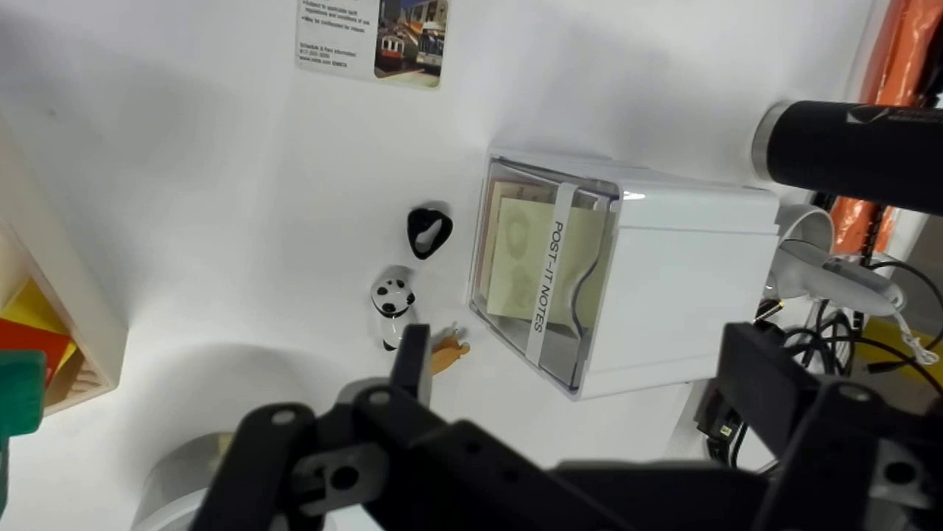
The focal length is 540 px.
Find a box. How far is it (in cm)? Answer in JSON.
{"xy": [623, 249], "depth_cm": 24.7}
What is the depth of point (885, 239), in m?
0.596
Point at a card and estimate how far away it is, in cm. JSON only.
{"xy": [365, 39], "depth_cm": 29.9}
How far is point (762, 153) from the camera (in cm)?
45.6
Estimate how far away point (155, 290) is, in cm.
29.8
